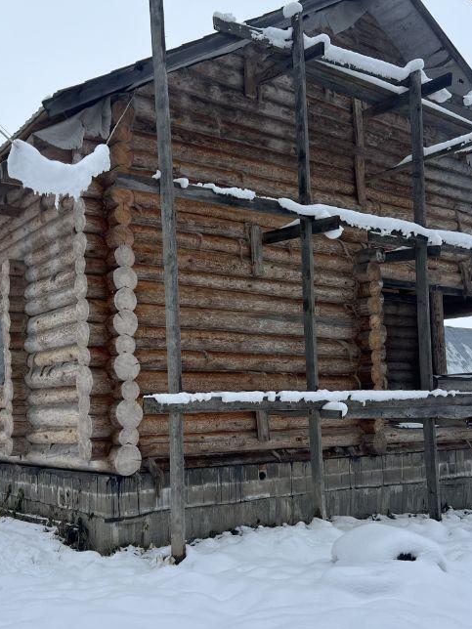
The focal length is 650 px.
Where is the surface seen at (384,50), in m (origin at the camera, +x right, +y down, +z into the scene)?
(2.20, -3.91, 10.25)

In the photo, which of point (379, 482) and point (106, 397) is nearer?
point (106, 397)

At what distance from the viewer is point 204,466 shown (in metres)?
6.92

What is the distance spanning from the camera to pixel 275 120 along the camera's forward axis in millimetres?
8552

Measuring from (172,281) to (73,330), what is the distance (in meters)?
1.66

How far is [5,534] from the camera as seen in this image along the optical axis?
6.83m

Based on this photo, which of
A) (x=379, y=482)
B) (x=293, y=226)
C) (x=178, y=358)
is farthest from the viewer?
(x=379, y=482)

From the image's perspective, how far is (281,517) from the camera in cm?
744

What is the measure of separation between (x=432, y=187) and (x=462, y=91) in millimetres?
1421

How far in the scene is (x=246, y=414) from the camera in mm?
7421

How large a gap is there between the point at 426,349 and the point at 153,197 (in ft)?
11.6

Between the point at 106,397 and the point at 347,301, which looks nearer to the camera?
the point at 106,397

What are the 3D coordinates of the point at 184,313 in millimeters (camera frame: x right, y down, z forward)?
(-574, -10, 7188)

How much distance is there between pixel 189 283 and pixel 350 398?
2.22 m

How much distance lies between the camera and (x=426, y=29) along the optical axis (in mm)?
9928

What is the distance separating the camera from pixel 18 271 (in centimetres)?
816

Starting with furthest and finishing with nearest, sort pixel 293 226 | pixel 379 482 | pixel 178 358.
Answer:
pixel 379 482
pixel 293 226
pixel 178 358

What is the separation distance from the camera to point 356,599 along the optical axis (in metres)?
4.15

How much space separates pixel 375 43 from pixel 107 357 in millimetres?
6557

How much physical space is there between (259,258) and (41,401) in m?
3.11

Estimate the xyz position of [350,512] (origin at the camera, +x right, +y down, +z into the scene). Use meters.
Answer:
(1.45, 2.50, 8.13)

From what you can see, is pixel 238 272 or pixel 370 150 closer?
pixel 238 272

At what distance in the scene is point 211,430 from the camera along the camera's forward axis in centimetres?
712
